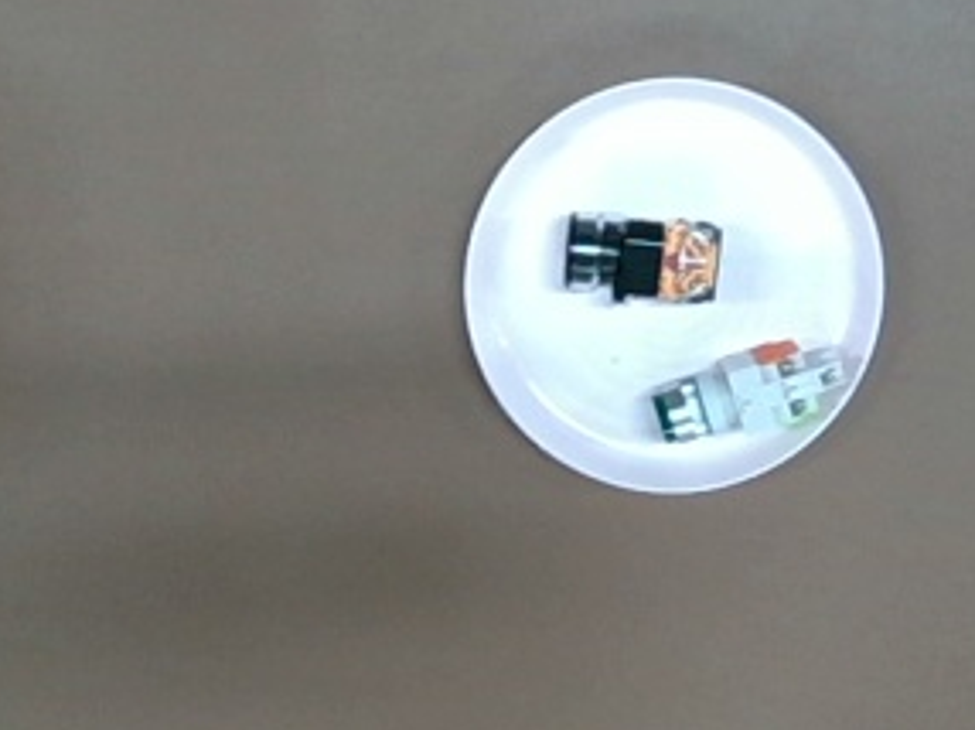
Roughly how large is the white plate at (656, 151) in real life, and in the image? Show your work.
Real size: about 18.7 cm
Opposite edges: (465, 286), (884, 286)
Size in pixels = 884 - 465 = 419 px
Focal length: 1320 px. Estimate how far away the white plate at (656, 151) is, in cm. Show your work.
Depth = focal length * real size / size in pixels = 1320 * 18.7 / 419 = 58.9 cm
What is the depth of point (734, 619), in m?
0.625
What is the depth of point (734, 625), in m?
0.626
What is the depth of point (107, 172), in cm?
60.9
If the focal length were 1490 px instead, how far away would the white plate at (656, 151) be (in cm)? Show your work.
Depth = focal length * real size / size in pixels = 1490 * 18.7 / 419 = 66.5 cm
